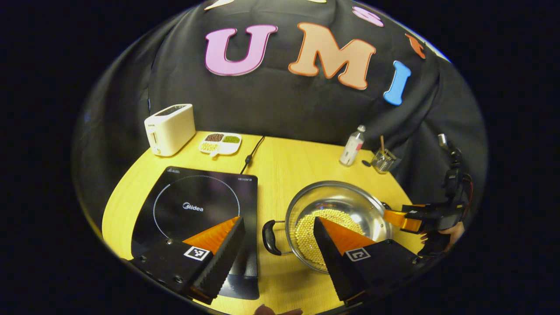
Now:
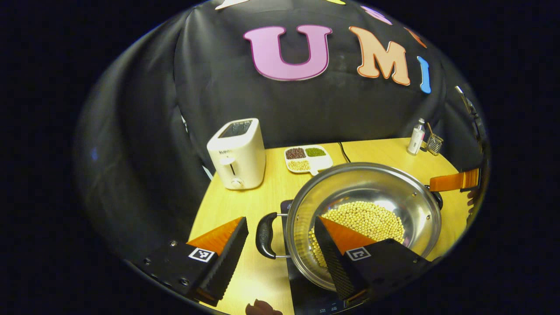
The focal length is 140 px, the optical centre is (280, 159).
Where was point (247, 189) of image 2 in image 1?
[164, 156]
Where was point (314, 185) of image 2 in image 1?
moved
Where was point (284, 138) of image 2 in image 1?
[216, 125]
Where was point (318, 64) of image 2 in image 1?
[252, 62]
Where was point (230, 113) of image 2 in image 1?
[179, 98]
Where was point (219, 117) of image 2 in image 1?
[171, 100]
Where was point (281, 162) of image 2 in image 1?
[199, 142]
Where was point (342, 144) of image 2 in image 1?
[264, 138]
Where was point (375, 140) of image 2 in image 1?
[307, 142]
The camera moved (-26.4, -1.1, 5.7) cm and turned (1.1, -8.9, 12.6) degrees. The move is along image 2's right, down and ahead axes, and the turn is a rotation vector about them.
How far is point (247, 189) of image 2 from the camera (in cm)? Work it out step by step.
Same point in image 1: (164, 156)
Lens distortion: too large to triangulate
Estimated depth ≈ 40.6 cm
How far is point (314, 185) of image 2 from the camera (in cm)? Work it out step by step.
Same point in image 1: it moved, so can't triangulate
Estimated depth ≈ 20.6 cm
